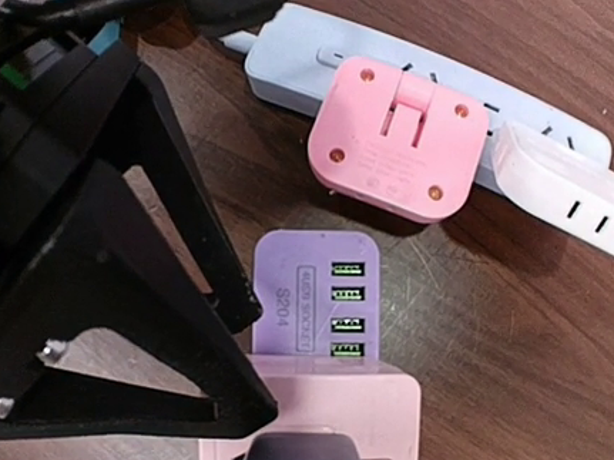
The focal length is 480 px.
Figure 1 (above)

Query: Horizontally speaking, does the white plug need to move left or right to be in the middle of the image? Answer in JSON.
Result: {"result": "left"}
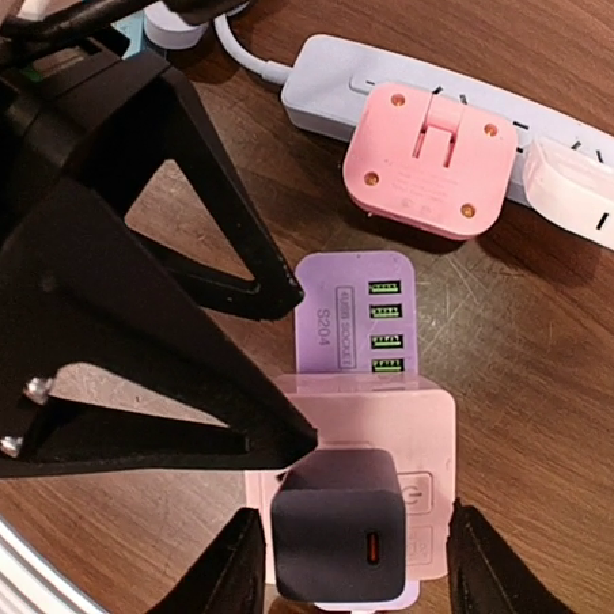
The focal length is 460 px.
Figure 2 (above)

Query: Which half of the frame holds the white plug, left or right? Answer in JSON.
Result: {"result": "right"}
